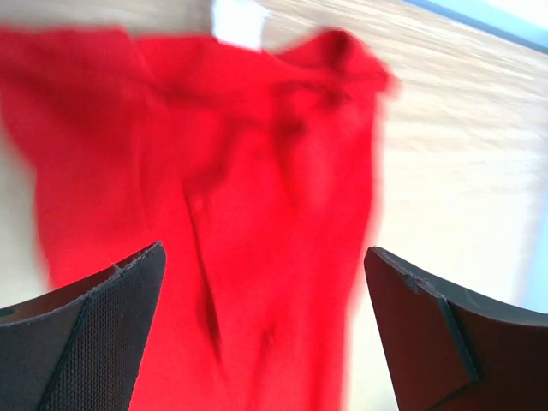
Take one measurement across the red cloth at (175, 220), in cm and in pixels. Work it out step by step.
True size ≈ 26.6 cm
Edges: (37, 220), (369, 220)
Size in pixels = 369 − 37 = 332 px
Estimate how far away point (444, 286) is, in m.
0.094
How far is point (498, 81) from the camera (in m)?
0.410
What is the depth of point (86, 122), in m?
0.185
